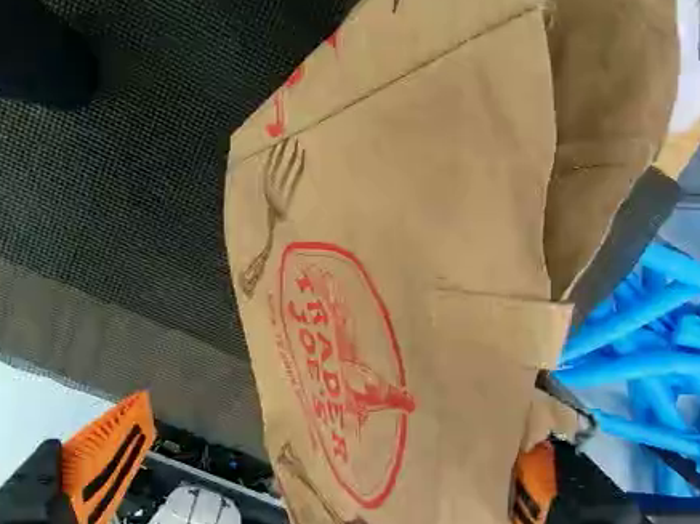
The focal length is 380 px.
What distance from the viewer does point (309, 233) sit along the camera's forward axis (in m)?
0.228

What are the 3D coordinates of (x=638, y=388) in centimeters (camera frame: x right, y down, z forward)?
(87.6, 39.1, 120.2)

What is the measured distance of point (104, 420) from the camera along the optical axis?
133 millimetres

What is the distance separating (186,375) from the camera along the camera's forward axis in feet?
1.358

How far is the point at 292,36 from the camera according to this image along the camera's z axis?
385mm

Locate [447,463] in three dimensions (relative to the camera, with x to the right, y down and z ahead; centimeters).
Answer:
(4.4, 9.0, 16.4)

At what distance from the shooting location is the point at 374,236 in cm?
18.3

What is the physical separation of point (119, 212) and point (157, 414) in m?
0.234

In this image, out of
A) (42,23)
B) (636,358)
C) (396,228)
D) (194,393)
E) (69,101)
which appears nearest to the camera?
(396,228)

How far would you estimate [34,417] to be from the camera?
1.012 meters

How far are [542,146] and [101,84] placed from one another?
0.402m

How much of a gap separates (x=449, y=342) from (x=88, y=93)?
39.2 centimetres

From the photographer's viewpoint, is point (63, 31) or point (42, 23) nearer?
point (42, 23)

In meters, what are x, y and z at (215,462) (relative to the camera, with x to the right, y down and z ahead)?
(-0.336, 0.504, 0.869)

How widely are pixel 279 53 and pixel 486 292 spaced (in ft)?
1.111

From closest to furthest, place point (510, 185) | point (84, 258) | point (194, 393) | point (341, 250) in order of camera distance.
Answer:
point (510, 185) < point (341, 250) < point (84, 258) < point (194, 393)

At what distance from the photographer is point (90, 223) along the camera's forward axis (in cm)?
37.7

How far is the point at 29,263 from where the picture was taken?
14.60 inches

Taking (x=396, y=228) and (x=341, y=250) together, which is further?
(x=341, y=250)

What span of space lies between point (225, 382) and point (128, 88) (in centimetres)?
31.5

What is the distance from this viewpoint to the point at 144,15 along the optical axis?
0.361m

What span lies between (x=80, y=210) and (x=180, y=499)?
1.939 ft

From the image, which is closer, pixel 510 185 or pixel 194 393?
pixel 510 185
